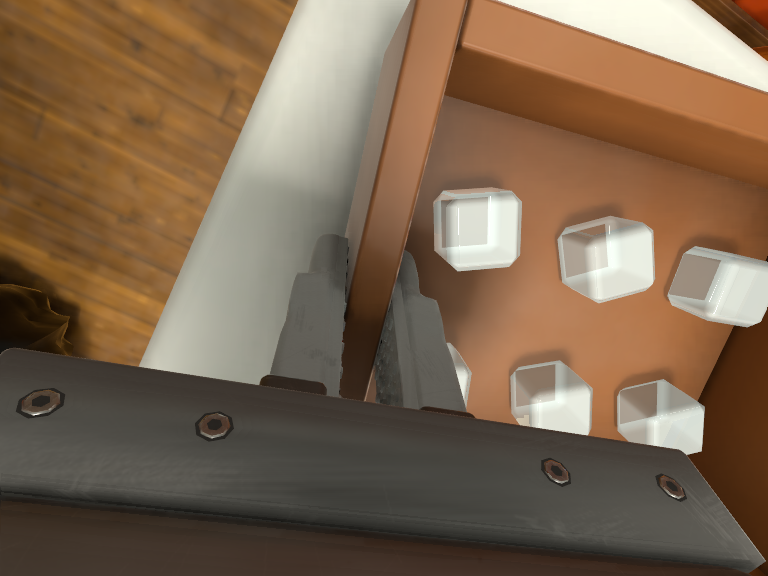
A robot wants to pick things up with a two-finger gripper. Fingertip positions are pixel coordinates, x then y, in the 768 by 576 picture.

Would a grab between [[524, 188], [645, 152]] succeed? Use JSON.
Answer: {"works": false, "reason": "misses"}

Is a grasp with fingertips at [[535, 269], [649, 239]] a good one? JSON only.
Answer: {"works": true}

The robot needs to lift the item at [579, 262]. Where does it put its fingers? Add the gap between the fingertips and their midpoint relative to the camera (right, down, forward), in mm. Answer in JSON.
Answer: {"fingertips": [[522, 285], [664, 219]], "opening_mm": 63, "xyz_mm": [86, -14, 174]}

